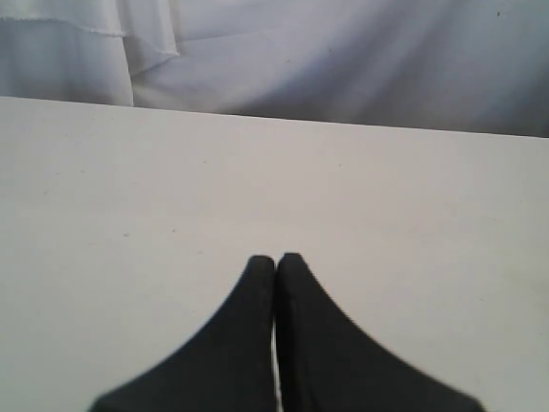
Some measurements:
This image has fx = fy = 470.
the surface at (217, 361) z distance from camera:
70mm
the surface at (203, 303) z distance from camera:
377mm
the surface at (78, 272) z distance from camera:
396mm
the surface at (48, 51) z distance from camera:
830mm
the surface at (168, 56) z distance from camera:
860mm
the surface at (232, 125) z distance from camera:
666mm
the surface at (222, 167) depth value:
561mm
